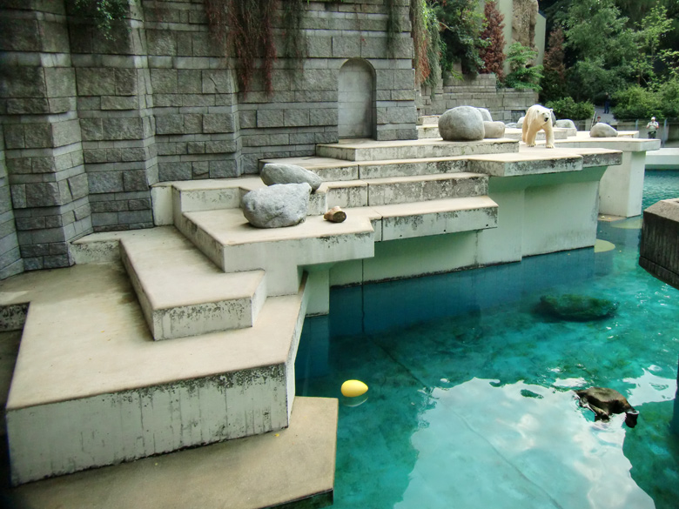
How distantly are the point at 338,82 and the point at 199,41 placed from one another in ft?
6.91

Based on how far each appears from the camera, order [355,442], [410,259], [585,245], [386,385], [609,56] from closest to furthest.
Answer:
[355,442]
[386,385]
[410,259]
[585,245]
[609,56]

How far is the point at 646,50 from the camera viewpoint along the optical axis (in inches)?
944

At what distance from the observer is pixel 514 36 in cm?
2362

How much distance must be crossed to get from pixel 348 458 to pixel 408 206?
11.0ft

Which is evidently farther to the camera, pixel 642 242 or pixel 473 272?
pixel 473 272

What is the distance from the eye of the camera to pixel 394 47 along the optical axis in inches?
321

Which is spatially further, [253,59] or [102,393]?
[253,59]

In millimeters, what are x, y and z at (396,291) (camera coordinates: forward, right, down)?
(6676, 674, 443)

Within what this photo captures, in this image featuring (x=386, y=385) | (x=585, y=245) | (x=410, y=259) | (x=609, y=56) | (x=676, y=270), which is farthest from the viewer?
(x=609, y=56)

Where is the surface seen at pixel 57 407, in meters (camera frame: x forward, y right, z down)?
(3.06, -1.53, 0.83)

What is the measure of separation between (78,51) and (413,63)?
5.69 meters

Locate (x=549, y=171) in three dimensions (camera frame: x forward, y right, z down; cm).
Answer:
(711, 265, -104)

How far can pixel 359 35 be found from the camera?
7867mm

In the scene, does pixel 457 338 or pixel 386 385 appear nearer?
pixel 386 385

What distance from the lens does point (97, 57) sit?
5.84 meters

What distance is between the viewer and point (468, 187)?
6863 mm

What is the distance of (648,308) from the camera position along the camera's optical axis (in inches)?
244

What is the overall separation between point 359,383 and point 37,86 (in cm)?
393

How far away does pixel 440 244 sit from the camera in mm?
7078

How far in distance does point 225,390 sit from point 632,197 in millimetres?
9347

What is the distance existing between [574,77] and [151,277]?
23851 mm

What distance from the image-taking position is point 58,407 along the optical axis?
306 centimetres
